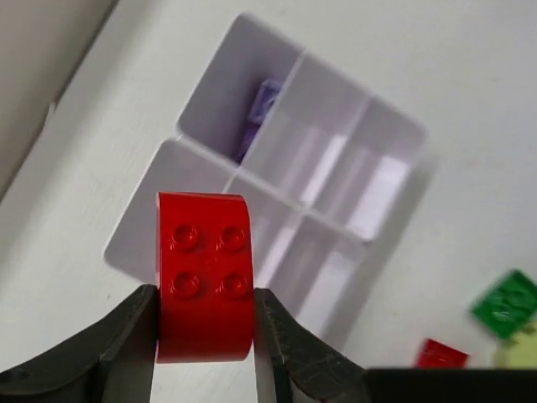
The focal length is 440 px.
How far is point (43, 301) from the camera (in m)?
0.440
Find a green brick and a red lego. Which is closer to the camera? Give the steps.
Green brick: pixel (514, 300), depth ≈ 32.1 cm
Red lego: pixel (205, 284), depth ≈ 14.2 cm
Depths: 14.2 < 32.1
Closer: red lego
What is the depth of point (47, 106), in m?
0.487
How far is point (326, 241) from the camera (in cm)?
35.9
